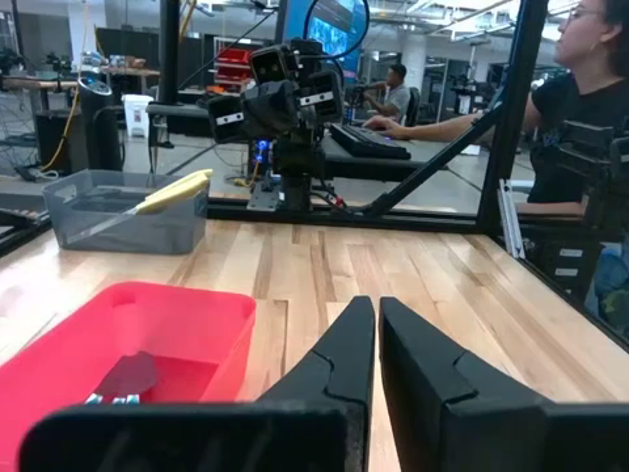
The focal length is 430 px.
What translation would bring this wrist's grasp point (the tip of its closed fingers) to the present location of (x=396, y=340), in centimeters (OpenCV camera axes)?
(0.0, 0.0, -2.6)

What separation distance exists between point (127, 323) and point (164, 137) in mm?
899

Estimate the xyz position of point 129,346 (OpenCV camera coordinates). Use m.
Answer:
(-0.158, 0.095, 0.370)

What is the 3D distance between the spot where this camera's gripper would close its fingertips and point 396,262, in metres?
0.528

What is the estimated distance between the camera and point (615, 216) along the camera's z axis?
0.768m

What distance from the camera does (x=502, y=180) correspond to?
73.8 centimetres

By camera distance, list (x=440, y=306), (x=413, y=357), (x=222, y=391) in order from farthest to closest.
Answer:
(x=440, y=306)
(x=222, y=391)
(x=413, y=357)

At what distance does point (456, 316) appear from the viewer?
48.2 cm

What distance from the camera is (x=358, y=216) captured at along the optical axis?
76.4 cm

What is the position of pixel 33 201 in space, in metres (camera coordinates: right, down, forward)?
(-2.179, -0.269, 3.398)

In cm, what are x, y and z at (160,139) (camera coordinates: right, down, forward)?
(-41.3, -25.9, 116.6)

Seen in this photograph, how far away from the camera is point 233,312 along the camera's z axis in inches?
14.15

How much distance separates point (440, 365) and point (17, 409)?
29.8 cm

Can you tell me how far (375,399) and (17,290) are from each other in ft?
1.314

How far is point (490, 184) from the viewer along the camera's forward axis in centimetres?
75.0

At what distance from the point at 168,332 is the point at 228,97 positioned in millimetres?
341

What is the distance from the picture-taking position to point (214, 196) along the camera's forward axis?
2.689 feet

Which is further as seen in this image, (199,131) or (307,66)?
(199,131)

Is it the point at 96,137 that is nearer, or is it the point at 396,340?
the point at 396,340

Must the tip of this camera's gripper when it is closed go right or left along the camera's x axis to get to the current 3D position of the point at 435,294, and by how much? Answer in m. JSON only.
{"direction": "right", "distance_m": 0.139}

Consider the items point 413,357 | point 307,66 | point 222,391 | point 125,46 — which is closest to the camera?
point 413,357

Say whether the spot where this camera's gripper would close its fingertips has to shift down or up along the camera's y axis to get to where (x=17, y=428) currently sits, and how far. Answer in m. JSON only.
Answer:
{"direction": "down", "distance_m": 0.099}

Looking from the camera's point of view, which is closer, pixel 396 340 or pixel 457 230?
pixel 396 340

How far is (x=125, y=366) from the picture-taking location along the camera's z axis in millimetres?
357

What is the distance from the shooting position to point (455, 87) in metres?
4.080

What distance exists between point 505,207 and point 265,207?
422 millimetres

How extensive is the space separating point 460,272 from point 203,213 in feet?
1.296
